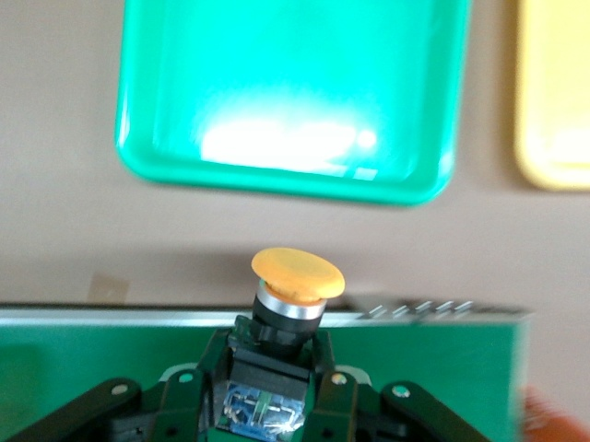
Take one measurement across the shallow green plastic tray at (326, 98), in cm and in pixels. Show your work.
Real span ≈ 25.4 cm
Opposite edges: (120, 77), (457, 104)
Span in pixels = √((457 − 120)² + (104 − 77)²) = 338 px
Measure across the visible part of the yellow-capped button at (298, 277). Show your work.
Real span ≈ 4.0 cm
Opposite edges: (251, 262), (342, 292)
Span in pixels = √((342 − 251)² + (292 − 262)²) = 96 px
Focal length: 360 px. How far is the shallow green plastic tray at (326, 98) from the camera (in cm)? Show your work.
Depth = focal length × real span / span in pixels = 360 × 25.4 / 338 = 27.1 cm
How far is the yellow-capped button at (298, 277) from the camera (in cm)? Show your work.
Depth = focal length × real span / span in pixels = 360 × 4.0 / 96 = 15.0 cm
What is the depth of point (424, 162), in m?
0.29
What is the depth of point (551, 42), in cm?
30.0
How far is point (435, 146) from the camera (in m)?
0.28
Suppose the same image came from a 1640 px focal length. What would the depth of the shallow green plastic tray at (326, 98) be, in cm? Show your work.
Depth = focal length × real span / span in pixels = 1640 × 25.4 / 338 = 123.2 cm
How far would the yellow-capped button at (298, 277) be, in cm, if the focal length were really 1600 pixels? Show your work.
Depth = focal length × real span / span in pixels = 1600 × 4.0 / 96 = 66.7 cm
